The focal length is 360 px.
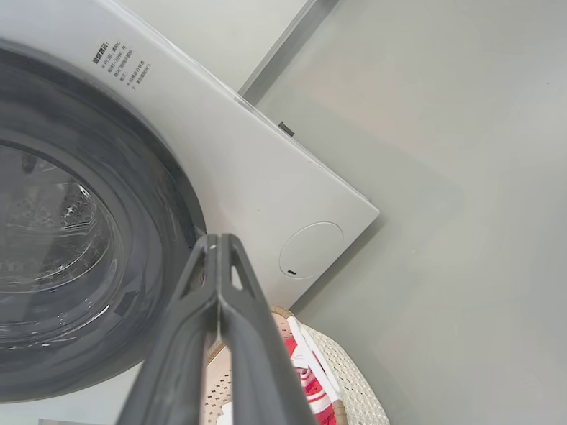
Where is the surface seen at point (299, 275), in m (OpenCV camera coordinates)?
(0.025, 0.102, 0.581)

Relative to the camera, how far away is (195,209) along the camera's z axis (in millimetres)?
422

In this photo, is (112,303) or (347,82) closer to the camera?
(112,303)

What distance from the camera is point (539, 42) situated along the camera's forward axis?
587 millimetres

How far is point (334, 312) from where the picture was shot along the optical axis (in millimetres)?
600

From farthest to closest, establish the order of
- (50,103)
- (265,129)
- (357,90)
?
(357,90), (265,129), (50,103)

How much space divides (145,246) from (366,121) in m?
0.528

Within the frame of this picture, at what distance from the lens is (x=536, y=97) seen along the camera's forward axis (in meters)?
0.550

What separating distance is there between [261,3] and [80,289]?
2.677 feet

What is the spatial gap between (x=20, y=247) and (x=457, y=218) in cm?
59.5

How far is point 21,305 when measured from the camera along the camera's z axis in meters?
0.444

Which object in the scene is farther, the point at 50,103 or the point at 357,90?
the point at 357,90

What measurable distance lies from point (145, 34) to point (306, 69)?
0.754 metres

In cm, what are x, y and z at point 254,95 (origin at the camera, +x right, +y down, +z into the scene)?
(-9.0, -35.1, 109.2)

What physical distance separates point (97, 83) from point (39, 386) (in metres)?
0.439

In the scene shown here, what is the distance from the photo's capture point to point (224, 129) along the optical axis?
0.413 metres

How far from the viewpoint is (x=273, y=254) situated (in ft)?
1.760

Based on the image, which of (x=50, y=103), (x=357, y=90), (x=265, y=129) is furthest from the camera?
(x=357, y=90)

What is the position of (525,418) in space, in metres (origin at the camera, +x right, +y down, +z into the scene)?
(0.250, 0.213, 0.382)

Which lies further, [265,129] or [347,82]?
[347,82]

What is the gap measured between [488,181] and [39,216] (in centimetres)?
59.8

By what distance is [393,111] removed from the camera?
728mm

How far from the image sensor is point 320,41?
1.041 m
